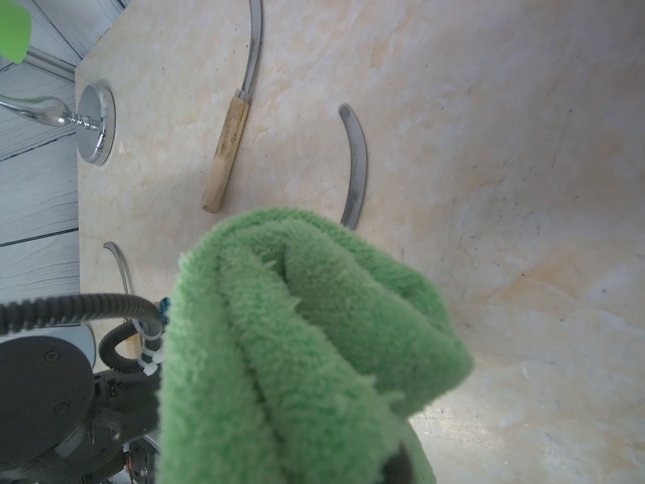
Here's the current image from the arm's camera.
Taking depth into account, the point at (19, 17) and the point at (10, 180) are 30.2cm apart.
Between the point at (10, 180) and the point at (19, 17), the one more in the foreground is the point at (19, 17).
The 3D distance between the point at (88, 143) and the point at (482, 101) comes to 67.5cm.
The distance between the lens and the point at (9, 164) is 51.5cm.
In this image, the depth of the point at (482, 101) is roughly 20.7cm.
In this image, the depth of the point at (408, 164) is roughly 22.9cm.
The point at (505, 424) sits 19.4cm from the camera.
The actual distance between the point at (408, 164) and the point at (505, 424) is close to 18.6cm.
